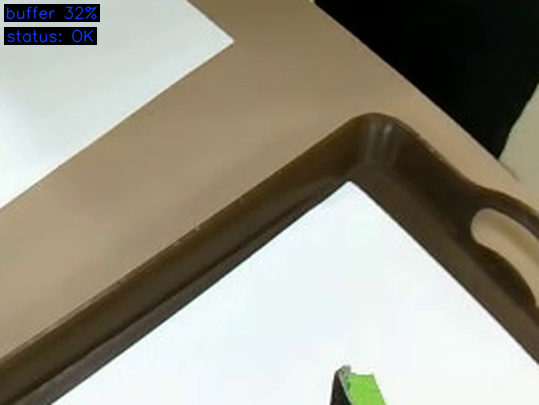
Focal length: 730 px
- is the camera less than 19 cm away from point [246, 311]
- No.
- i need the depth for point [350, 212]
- Roughly 47.9 cm.
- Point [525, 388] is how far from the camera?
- Roughly 41.7 cm.
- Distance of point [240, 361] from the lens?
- Roughly 43.0 cm.
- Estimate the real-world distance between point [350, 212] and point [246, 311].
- Roughly 9.6 cm.
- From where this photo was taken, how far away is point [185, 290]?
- Roughly 45.3 cm.
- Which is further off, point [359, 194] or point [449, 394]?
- Point [359, 194].
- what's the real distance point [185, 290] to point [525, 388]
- Roughly 22.1 cm.
